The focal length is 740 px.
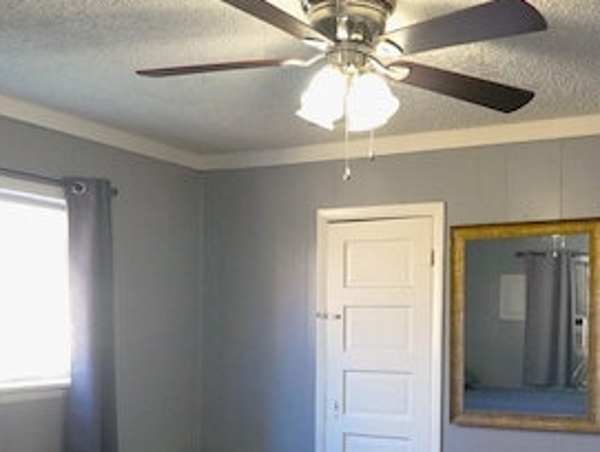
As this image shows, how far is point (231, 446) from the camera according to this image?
4310 millimetres

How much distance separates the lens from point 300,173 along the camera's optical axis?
4.27 m

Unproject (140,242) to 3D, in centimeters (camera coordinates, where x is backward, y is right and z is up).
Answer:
(-415, -86, -11)

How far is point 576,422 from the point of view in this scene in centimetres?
329

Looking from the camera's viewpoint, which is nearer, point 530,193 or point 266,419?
point 530,193

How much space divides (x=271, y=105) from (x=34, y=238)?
1.32m

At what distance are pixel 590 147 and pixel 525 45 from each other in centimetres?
104

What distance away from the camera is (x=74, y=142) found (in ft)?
12.7

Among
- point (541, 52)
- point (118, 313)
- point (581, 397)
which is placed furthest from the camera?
point (118, 313)

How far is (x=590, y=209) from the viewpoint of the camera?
3.42 meters

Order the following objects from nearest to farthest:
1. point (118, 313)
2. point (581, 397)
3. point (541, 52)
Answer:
point (541, 52)
point (581, 397)
point (118, 313)

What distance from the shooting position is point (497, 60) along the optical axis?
9.11ft

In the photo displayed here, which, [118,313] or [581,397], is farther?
[118,313]

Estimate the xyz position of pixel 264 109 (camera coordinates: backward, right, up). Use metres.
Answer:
(-3.53, -0.15, 0.51)

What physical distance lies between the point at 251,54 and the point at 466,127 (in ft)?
4.48

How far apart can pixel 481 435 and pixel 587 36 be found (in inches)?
76.8

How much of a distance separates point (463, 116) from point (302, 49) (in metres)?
1.07

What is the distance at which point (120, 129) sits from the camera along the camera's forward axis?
13.3ft

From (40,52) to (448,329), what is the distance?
2.19m

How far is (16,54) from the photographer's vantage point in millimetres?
2969

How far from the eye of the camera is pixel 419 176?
12.7ft

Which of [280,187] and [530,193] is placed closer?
[530,193]

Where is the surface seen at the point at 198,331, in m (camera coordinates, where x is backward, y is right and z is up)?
(-4.49, -0.61, -0.65)
